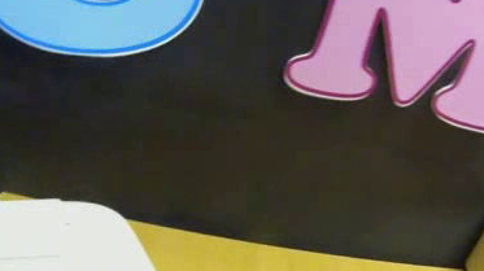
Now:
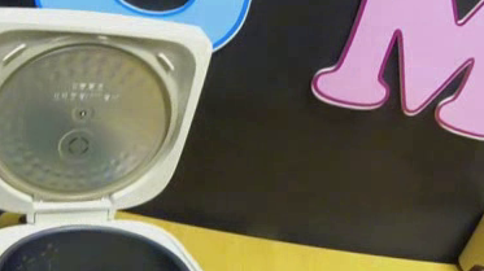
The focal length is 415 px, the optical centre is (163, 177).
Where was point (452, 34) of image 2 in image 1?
[446, 13]
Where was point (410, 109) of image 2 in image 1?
[402, 100]
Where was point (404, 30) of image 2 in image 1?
[388, 9]
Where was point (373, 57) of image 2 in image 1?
[354, 41]
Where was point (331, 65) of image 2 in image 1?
[306, 51]
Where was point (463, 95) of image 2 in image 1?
[464, 82]
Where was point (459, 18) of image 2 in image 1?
out of view
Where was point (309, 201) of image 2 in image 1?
[292, 203]
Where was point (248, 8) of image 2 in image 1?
out of view
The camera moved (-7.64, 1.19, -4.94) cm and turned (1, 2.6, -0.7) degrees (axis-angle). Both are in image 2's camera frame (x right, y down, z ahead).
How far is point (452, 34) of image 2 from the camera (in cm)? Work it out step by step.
In image 1: (446, 13)
Lens distortion: too large to triangulate
Estimated depth ≈ 43.8 cm
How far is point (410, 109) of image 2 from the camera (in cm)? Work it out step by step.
In image 1: (402, 100)
Lens distortion: too large to triangulate
Estimated depth ≈ 52.4 cm
